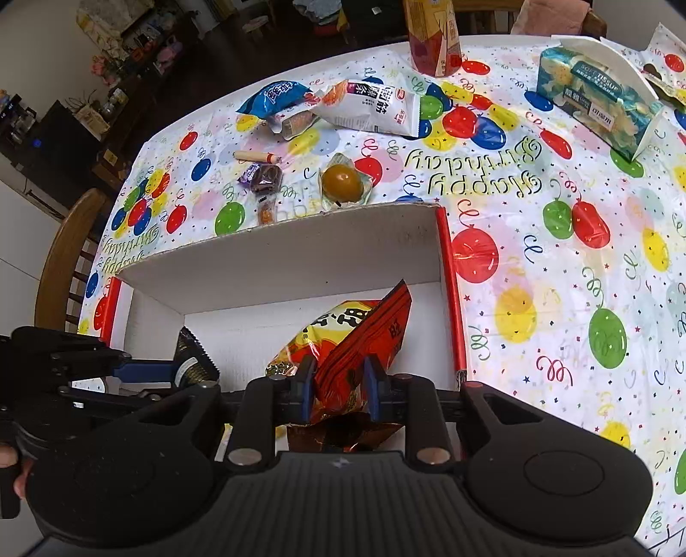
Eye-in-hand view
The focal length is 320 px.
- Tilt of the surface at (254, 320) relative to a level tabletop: 2 deg
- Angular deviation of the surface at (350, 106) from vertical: 26 deg
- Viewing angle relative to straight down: 28 deg
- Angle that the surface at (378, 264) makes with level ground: 86 deg
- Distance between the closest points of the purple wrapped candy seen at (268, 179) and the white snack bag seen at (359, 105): 81 mm
